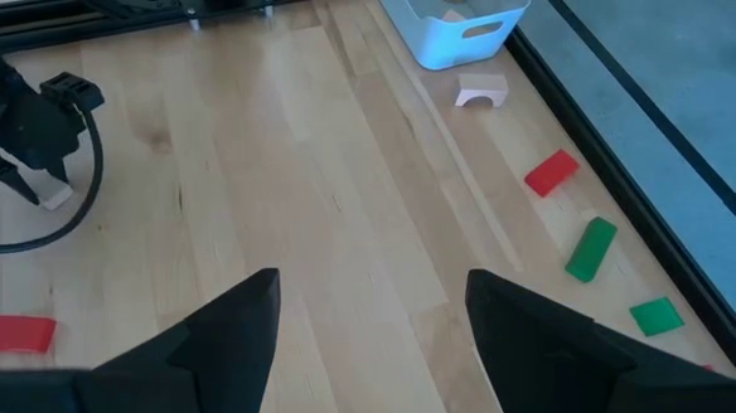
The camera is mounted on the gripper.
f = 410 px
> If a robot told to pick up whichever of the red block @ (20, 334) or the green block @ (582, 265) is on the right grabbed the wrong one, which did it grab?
The red block
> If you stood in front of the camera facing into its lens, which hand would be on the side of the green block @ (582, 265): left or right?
Left
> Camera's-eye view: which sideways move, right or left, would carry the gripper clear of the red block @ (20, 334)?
Right
